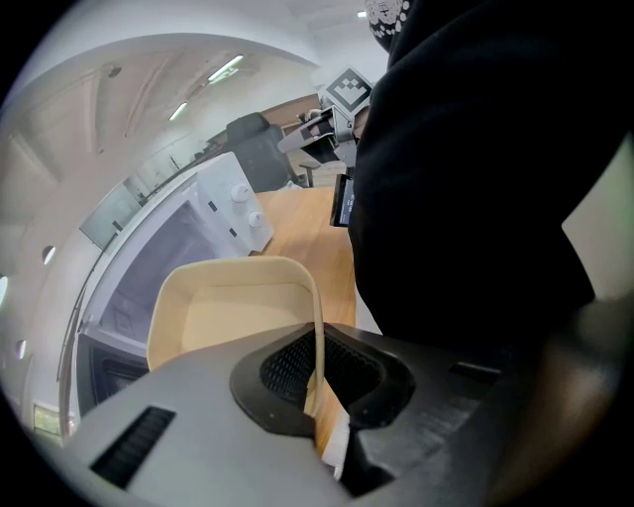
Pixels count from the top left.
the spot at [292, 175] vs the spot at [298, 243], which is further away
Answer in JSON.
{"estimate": "spot at [292, 175]"}
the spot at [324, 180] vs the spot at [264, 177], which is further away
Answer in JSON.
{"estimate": "spot at [324, 180]"}
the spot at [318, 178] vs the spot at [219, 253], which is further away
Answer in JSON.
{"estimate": "spot at [318, 178]"}
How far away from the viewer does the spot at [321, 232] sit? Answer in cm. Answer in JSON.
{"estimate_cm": 40.9}
